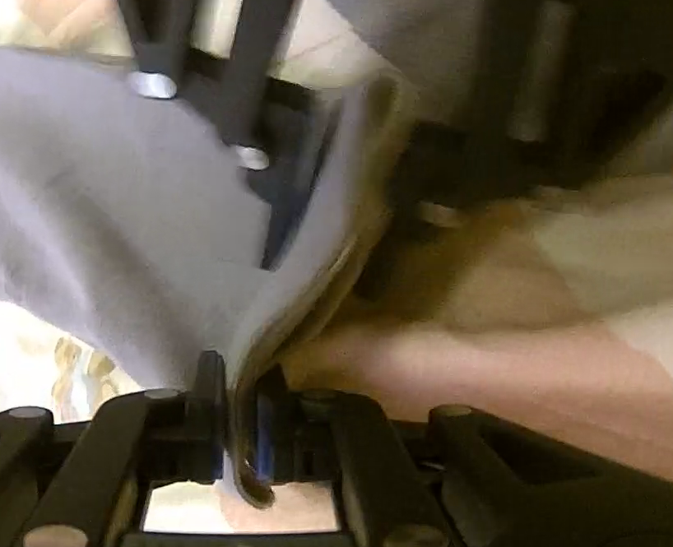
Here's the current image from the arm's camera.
At what distance from the camera does the spot at (640, 527) appear, in cm? Roughly is fine. Leave out the unit.
Answer:
6
So how far away from us is the spot at (385, 493) in this picture, in cm? Roughly is fine. Leave out the unit.
Answer:
8
which of the spot at (558, 64) and the spot at (511, 521) does the camera see from farther away
Answer:
spot at (558, 64)
